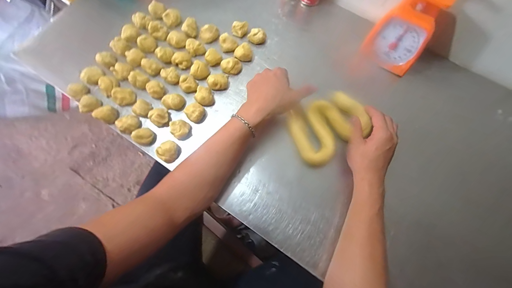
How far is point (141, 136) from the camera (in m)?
0.460
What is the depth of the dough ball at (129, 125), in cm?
48.1
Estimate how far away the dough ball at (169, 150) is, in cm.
46.1
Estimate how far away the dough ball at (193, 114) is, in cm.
48.9
